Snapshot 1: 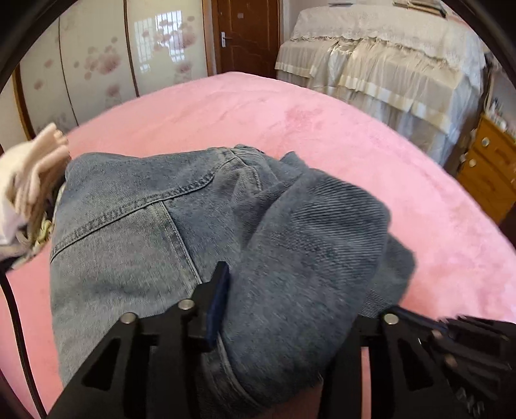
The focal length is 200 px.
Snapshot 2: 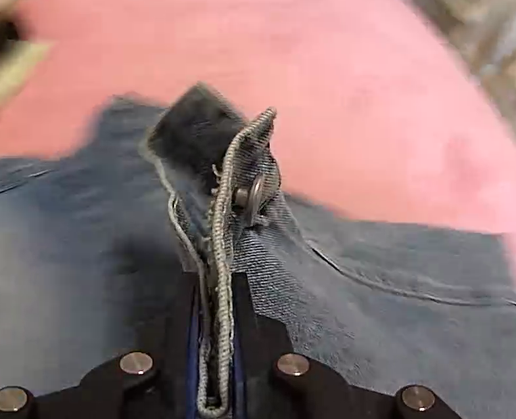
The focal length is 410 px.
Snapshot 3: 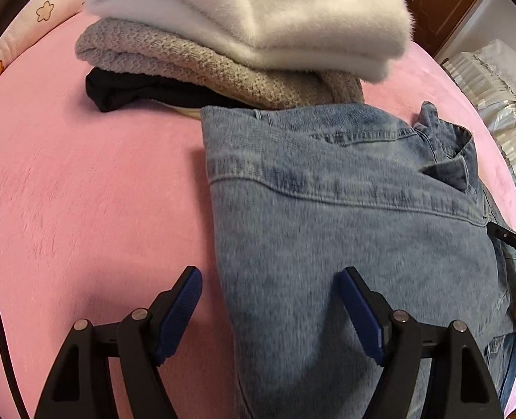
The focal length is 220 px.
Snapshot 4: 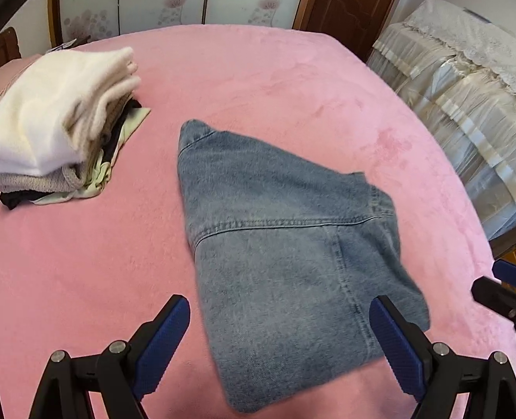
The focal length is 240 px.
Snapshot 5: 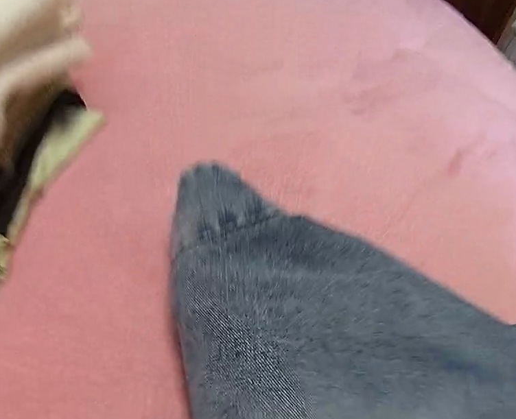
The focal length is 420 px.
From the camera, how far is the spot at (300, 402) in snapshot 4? 8in.
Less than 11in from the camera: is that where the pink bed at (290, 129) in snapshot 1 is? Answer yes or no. No.
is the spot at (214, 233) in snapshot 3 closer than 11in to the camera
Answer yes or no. Yes.
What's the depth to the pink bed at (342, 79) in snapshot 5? 21in.
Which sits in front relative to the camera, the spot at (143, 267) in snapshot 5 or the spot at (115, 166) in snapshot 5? The spot at (143, 267) in snapshot 5.
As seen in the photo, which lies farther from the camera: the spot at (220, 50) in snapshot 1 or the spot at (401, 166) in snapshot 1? The spot at (220, 50) in snapshot 1.
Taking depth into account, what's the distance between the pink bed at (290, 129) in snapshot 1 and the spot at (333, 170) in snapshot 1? 6in.
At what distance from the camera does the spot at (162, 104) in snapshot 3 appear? 6in.
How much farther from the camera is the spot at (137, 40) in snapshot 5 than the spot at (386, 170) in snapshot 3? 16in.
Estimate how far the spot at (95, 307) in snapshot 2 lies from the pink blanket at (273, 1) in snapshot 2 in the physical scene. 21in.
